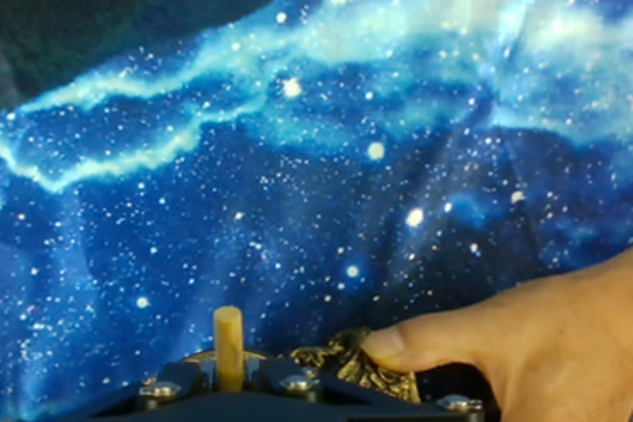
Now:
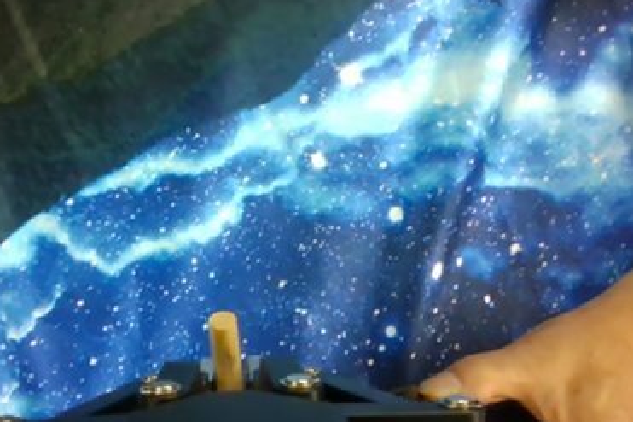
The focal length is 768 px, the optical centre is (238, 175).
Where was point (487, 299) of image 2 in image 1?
[473, 248]
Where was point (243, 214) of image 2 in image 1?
[200, 141]
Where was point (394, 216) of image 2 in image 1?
[374, 152]
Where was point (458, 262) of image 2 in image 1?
[446, 207]
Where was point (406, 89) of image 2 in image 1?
[408, 9]
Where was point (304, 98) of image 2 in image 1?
[281, 16]
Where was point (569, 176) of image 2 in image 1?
[597, 120]
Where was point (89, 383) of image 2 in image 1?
[30, 291]
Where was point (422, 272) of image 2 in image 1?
[394, 216]
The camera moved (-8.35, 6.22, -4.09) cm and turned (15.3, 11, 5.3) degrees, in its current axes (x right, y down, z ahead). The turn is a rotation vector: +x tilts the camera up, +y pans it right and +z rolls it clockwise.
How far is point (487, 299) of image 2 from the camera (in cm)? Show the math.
In image 1: (473, 248)
Lens distortion: small
Without the rotation = (473, 248) rotated by (-15.3, -11, -5.3) degrees = (343, 442)
Parallax in x = 343 − 487 = -144 px
Pixels from centre = 343 − 238 = 105 px
Depth = (focal length × move right − pixels from centre × move ahead) / parallax = (768 × (-8.35) − 105 × (-4.09)) / (-144) = (-6412.8 − (-429.45)) / (-144) = -5983.35 / (-144) = 41.6 cm
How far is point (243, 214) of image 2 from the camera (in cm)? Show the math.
In image 1: (200, 141)
Lens distortion: small
Without the rotation = (200, 141) rotated by (-15.3, -11, -5.3) degrees = (52, 362)
Parallax in x = 52 − 243 = -191 px
Pixels from centre = 52 − 238 = -186 px
Depth = (focal length × move right − pixels from centre × move ahead) / parallax = (768 × (-8.35) − (-186) × (-4.09)) / (-191) = (-6412.8 − 760.74) / (-191) = -7173.54 / (-191) = 37.6 cm
